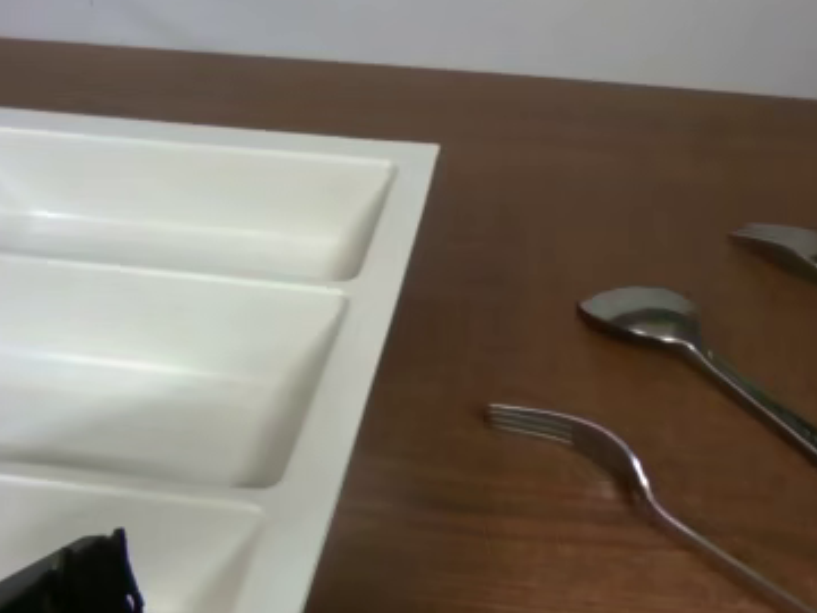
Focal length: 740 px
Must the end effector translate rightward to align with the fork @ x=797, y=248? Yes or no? Yes
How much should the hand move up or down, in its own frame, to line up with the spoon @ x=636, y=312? Down by 7.9 cm
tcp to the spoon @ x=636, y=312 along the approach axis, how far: 25.1 cm
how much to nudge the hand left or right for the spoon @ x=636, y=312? Right by 7.5 cm
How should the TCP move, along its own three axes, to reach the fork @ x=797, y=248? Right by 17.2 cm / down by 6.6 cm / forward by 30.5 cm
